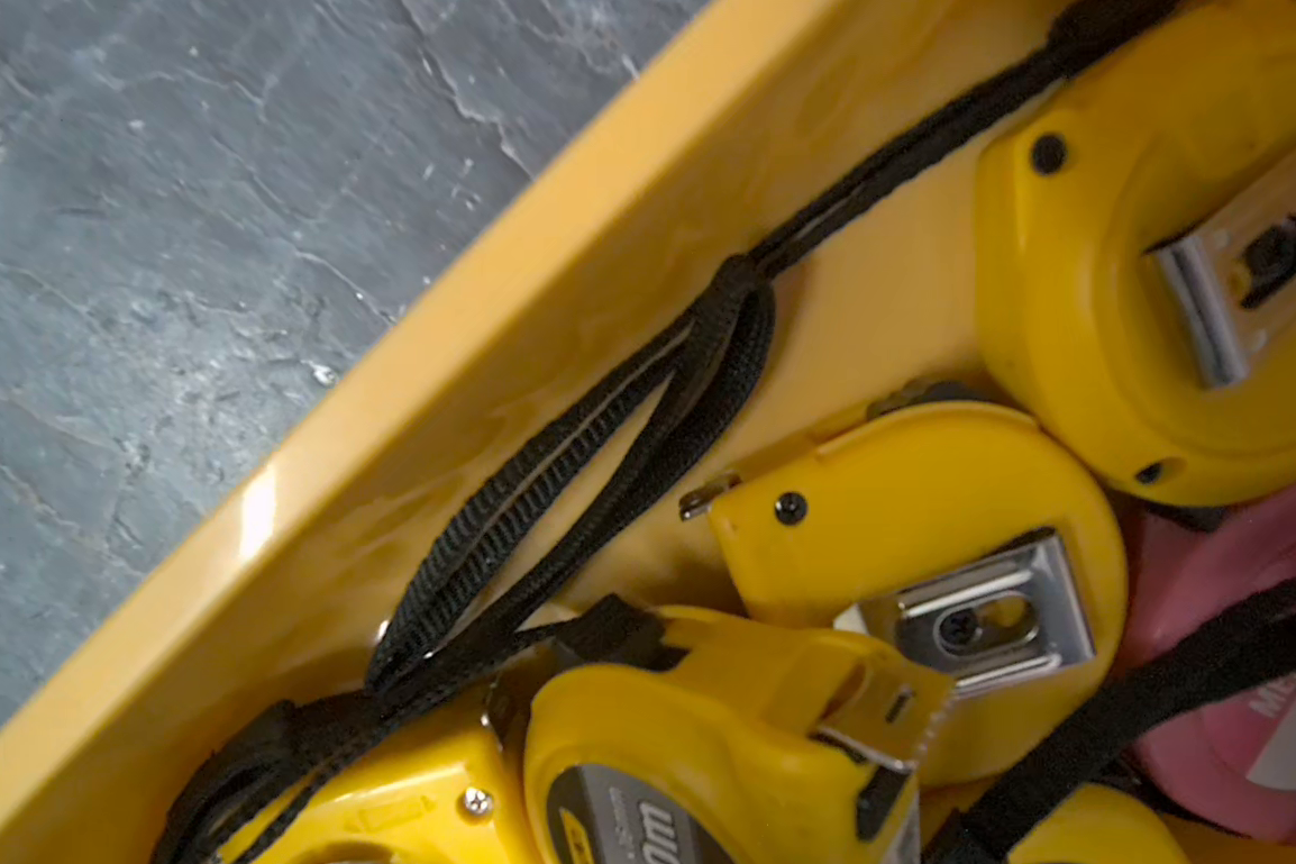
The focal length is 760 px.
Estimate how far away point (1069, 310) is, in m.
0.097
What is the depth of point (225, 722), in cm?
11.1
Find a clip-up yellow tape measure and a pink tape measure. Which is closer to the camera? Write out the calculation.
Clip-up yellow tape measure: at (721, 763), depth ≈ 8.9 cm
Pink tape measure: at (1253, 763), depth ≈ 11.9 cm
Comparison: 8.9 < 11.9
Closer: clip-up yellow tape measure
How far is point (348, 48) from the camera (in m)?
0.111
